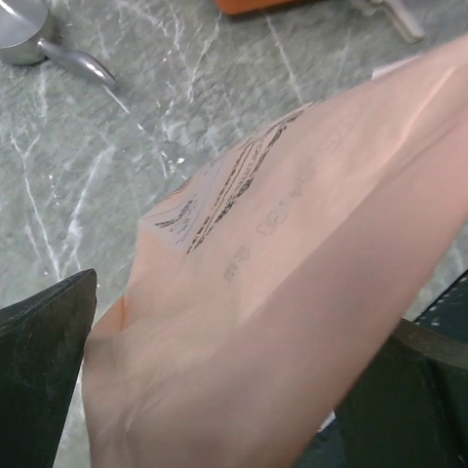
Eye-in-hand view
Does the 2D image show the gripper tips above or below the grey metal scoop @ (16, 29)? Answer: Below
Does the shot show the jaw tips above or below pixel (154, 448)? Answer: Above
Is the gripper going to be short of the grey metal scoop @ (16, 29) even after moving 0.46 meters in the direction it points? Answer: Nope
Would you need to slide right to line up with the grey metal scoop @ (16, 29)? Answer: Nope
